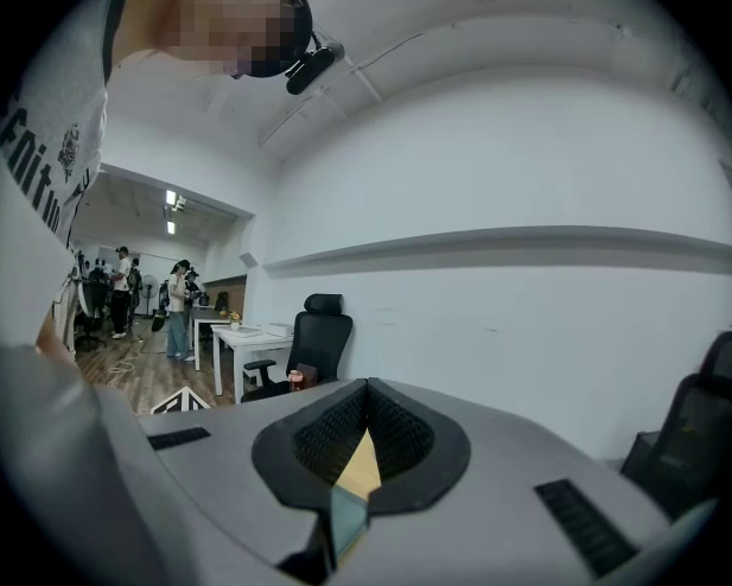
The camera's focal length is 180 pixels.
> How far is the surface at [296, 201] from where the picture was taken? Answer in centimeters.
Around 178.3 centimeters.
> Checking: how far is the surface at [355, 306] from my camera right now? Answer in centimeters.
The depth is 133.2 centimeters.
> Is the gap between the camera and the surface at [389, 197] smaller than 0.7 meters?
No.
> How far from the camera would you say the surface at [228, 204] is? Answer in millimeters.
Roughly 1746 millimeters from the viewpoint.
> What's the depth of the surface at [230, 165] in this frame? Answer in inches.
I'd estimate 64.7 inches.
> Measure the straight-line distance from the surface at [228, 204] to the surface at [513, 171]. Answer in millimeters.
They're about 2738 millimeters apart.
